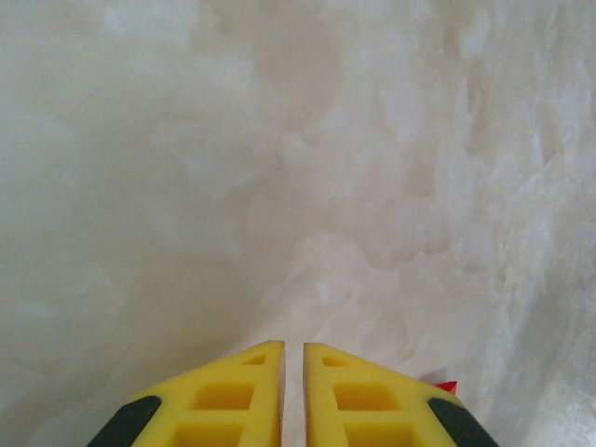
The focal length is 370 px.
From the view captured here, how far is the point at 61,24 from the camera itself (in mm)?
67

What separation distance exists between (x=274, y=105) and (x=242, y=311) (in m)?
0.056

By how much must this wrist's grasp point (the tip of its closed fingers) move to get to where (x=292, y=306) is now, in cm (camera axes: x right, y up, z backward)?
(-0.1, 1.0, -1.7)

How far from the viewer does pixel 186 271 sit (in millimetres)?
88

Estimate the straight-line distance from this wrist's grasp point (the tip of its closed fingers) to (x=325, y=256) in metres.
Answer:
0.035

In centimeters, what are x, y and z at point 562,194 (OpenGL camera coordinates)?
(18.0, 2.2, -24.1)

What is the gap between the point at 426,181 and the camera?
143mm

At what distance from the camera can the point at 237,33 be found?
3.46 inches

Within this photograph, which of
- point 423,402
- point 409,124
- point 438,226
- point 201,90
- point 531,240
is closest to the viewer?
point 423,402

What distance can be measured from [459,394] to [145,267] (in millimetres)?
177

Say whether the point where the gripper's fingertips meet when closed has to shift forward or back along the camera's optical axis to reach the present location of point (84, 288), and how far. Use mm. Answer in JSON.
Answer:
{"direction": "back", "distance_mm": 19}

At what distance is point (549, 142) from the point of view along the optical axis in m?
0.215

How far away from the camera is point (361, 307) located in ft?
0.427

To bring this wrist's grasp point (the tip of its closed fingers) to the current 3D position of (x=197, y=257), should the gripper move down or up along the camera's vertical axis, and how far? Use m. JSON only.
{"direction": "up", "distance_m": 0.027}

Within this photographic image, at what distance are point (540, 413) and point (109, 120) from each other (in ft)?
1.131

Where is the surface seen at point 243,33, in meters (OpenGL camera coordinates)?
(-0.012, 0.047, -0.089)

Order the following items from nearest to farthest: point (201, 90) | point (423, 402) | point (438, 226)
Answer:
point (423, 402)
point (201, 90)
point (438, 226)

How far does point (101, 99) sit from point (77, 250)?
0.101 ft

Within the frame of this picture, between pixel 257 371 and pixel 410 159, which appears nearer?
pixel 257 371

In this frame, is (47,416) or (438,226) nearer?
(47,416)

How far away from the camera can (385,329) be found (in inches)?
5.54

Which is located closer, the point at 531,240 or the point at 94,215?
the point at 94,215

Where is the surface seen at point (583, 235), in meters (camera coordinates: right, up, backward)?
(0.226, -0.007, -0.281)

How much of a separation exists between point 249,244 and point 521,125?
0.170 meters

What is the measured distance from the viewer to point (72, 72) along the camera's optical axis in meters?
0.069

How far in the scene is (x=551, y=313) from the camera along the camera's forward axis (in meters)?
0.260

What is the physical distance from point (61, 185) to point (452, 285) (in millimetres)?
156
